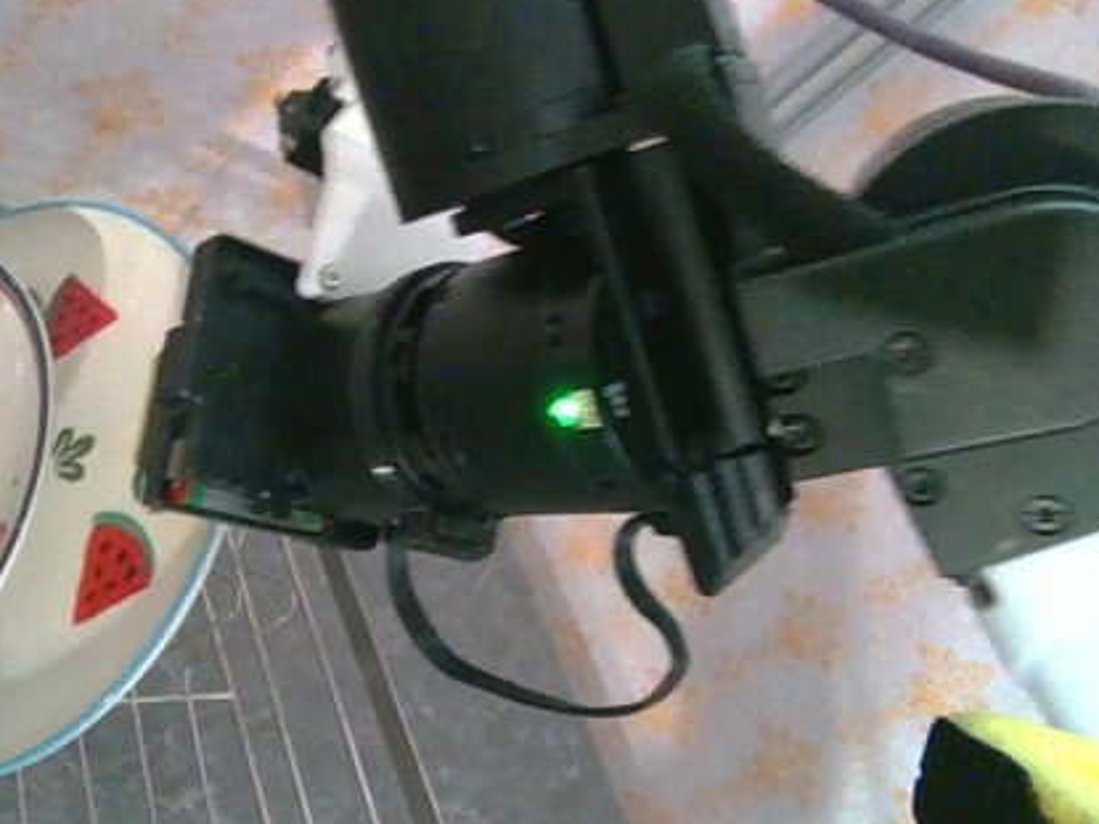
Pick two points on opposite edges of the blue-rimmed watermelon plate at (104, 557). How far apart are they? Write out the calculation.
Physical span ≈ 17.8 cm
Edge pixels: (42, 757), (119, 208)
Span in the image = sqrt((119 - 42)^2 + (757 - 208)^2) = 554 px
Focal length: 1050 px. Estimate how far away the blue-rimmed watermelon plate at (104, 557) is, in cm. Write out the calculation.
Distance from the camera = focal length * physical span / span in the image = 1050 * 17.8 / 554 = 33.7 cm
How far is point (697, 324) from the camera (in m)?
0.181
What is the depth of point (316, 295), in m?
0.264
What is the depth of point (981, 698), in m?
0.642
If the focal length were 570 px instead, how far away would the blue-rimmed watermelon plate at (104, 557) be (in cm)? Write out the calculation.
Distance from the camera = focal length * physical span / span in the image = 570 * 17.8 / 554 = 18.3 cm
